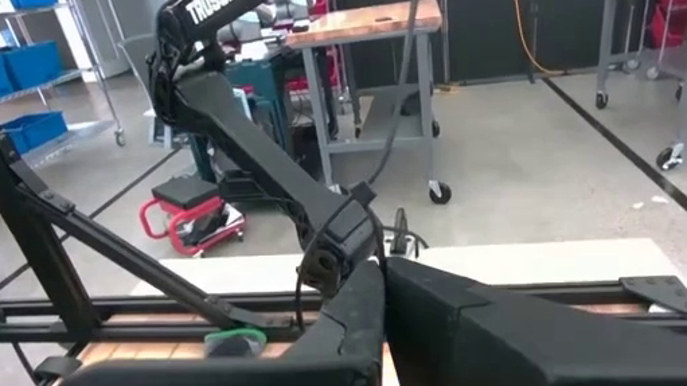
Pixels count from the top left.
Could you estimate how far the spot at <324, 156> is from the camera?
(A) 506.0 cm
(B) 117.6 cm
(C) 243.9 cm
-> C
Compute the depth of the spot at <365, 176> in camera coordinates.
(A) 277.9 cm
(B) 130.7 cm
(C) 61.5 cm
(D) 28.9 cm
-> A
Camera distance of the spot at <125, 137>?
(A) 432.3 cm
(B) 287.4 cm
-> A
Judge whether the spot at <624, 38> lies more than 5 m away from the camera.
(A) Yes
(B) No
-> B
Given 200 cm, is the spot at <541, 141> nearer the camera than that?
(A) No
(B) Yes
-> A
